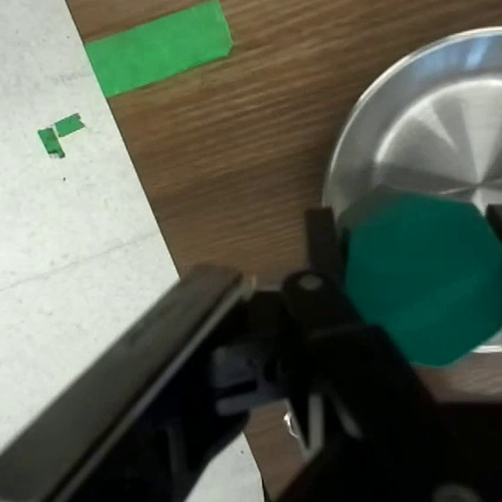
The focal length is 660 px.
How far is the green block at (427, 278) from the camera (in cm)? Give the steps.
True size ≈ 4.1 cm
Edges: (426, 366), (428, 195)
Size in the image = √((428 - 426)² + (366 - 195)²) = 171 px
Distance from the camera = focal length · true size / size in the image = 660 · 4.1 / 171 = 15.8 cm
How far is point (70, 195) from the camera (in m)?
1.027
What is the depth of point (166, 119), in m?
0.288
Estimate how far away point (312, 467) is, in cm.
8.5
